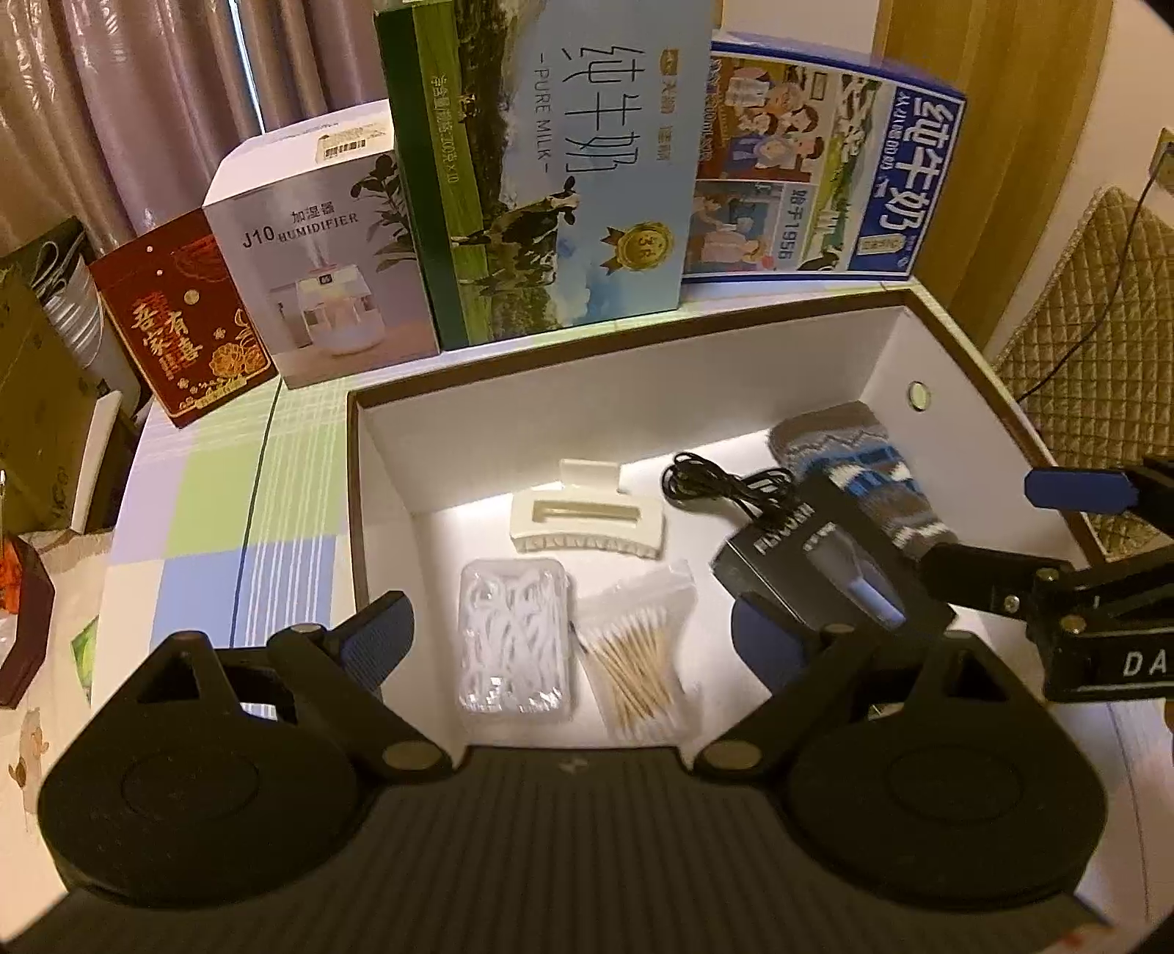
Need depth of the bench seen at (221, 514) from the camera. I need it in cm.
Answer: about 33.8 centimeters
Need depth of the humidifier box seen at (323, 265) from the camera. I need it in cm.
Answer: about 32.8 centimeters
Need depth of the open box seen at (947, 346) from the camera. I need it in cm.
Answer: about 27.1 centimeters
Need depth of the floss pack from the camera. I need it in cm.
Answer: about 26.7 centimeters
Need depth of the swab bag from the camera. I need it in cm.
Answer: about 26.7 centimeters
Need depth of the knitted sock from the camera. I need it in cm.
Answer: about 30.0 centimeters
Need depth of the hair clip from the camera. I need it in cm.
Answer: about 31.2 centimeters
